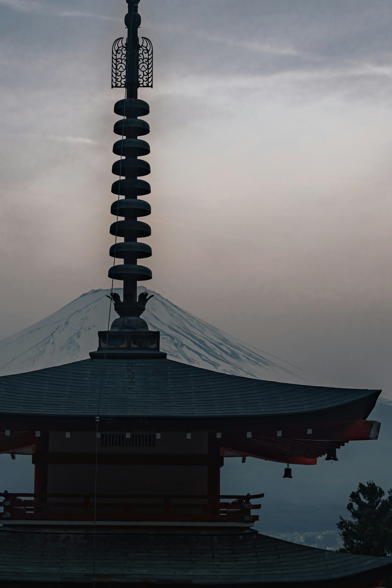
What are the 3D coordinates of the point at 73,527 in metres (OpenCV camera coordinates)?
(-1.91, 3.65, 13.13)

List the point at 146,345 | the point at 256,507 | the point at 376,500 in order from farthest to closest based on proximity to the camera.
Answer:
the point at 376,500, the point at 146,345, the point at 256,507

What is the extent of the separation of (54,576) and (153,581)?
1.44 metres

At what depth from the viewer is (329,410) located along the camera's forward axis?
500 inches

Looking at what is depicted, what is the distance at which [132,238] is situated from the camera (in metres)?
16.0

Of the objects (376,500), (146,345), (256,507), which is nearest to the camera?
(256,507)

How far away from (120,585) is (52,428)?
2.59m

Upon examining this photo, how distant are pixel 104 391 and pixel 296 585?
13.9 ft

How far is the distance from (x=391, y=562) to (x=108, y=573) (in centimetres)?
409

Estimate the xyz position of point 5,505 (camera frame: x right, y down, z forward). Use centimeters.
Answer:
(-298, 332, 1314)

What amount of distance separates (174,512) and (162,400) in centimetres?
179

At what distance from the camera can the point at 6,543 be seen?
12817 millimetres

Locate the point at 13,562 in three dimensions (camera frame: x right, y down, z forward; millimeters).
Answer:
(-2688, 3970, 12326)

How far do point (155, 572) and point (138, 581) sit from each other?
37 centimetres

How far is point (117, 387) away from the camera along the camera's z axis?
14.0 metres

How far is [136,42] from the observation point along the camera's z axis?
1677 centimetres

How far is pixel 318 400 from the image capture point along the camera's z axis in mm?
13263

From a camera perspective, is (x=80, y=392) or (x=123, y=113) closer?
(x=80, y=392)

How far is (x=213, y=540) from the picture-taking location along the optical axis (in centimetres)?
1320

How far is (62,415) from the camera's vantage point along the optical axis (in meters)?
12.8

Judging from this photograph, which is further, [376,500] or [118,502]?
[376,500]

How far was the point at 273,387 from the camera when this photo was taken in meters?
14.0
